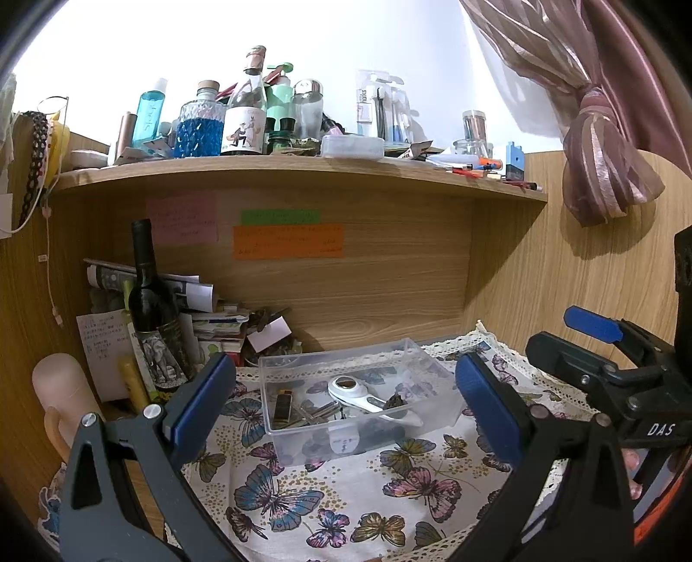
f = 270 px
<question>Given the small lighter near (283, 404) and the spot at pixel (220, 472), return the one closer to the camera.</question>
<answer>The spot at pixel (220, 472)</answer>
<question>From the dark wine bottle near (152, 311), how far is the butterfly cloth near (329, 502) in cm?</question>
<answer>29.8 cm</answer>
<question>Quick one: the round lens near (347, 383) nearer the lens than the shelf near (303, 169)? Write 1 for yes and 0 for no.</question>
<answer>0</answer>
<question>Does the spot at pixel (574, 282) or the butterfly cloth near (329, 502) sit farther from the camera?</question>
<answer>The spot at pixel (574, 282)</answer>
<question>how far away is the round lens near (347, 383) from the shelf near (303, 169)
I need it in cm.</question>
<answer>30.3 cm</answer>
<question>How far away does the dark wine bottle near (152, 311) sit from the point where this was shot in cm?</question>
<answer>25.7 cm</answer>
<question>Give me the depth of the spot at pixel (281, 318). I need it in cm.</question>
<answer>43.7 cm</answer>
